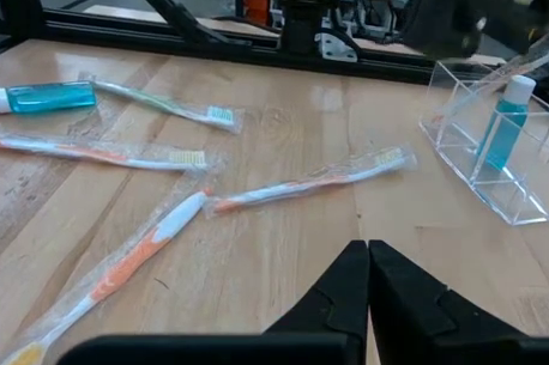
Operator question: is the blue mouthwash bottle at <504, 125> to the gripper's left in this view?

no

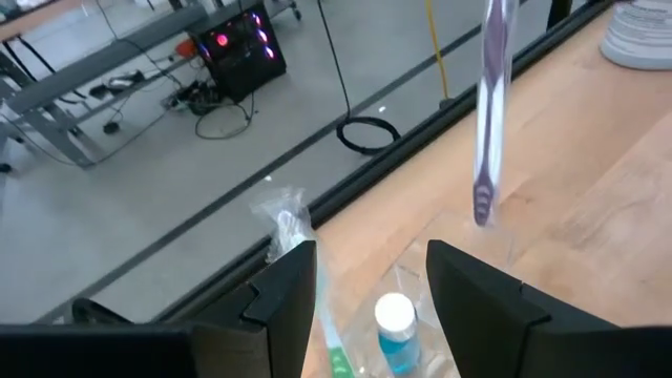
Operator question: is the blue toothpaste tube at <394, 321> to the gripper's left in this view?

no

